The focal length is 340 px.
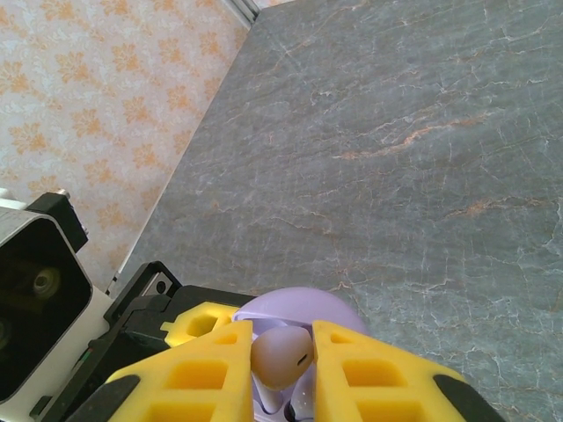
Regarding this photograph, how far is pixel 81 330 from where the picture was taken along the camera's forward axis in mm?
138

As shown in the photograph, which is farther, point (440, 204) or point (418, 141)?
point (418, 141)

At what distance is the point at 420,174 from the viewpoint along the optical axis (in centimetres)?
36.7

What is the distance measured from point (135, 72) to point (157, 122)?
10.3cm

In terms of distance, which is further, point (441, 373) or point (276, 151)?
point (276, 151)

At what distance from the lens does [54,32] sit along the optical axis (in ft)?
1.86

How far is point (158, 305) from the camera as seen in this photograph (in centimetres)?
13.8

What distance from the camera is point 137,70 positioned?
0.67m

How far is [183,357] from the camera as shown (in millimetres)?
70

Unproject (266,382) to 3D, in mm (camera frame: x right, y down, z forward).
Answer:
(-4, 41, 80)

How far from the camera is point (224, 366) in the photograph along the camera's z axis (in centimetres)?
6.8

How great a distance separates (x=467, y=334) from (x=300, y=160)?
0.966 ft

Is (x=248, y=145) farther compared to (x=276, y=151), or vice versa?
(x=248, y=145)

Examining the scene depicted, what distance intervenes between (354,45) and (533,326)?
0.43m

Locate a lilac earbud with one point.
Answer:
(280, 355)

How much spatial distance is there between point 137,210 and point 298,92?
43.2 centimetres

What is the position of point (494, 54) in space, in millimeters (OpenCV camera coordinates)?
(228, -166, 369)

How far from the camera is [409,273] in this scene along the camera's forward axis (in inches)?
13.08
